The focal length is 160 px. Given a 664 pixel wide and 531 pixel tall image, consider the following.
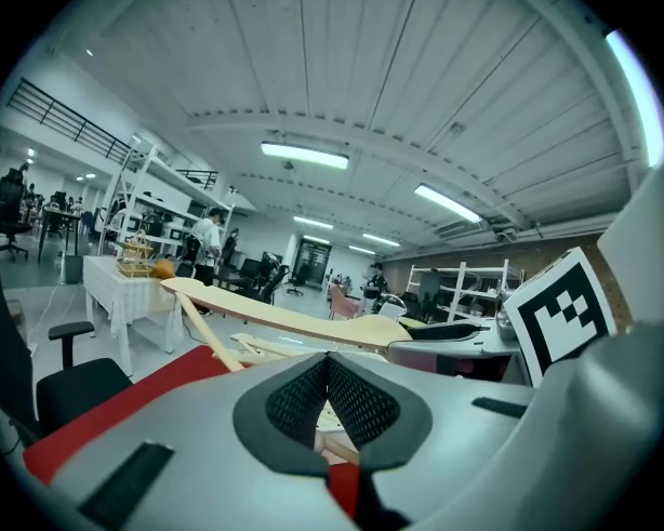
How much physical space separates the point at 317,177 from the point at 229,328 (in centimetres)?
311.8

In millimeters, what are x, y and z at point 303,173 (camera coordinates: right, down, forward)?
(-568, -1857, 3044)

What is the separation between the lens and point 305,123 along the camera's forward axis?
5.361 feet

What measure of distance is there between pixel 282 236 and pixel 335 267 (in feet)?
6.531

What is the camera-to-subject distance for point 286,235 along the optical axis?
16.709 ft

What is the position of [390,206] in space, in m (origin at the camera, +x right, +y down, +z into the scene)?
(1.332, -1.348, 3.503)

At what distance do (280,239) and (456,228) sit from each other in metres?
4.774

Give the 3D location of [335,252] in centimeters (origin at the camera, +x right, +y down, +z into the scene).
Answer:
(12.3, -42.2, 530.7)

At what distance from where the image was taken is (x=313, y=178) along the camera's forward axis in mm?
3202

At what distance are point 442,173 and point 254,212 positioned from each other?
16.919ft

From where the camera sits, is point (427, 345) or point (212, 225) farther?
point (212, 225)

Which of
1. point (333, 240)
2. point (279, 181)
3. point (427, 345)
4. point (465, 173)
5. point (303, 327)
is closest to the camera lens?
point (427, 345)

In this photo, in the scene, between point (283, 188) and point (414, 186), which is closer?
point (414, 186)

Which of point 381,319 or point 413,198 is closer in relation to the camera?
point 381,319

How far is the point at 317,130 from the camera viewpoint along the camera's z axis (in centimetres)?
164.7

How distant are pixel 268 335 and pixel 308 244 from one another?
3.502 metres

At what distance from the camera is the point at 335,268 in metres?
5.364

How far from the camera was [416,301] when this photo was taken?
318.3 centimetres

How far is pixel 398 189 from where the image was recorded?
2.799 meters

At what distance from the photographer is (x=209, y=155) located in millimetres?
2422

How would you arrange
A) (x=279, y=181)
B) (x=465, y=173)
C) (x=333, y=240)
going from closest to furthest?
(x=465, y=173), (x=279, y=181), (x=333, y=240)

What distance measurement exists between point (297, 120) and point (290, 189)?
228.2 cm

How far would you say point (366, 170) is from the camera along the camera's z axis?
251.5cm
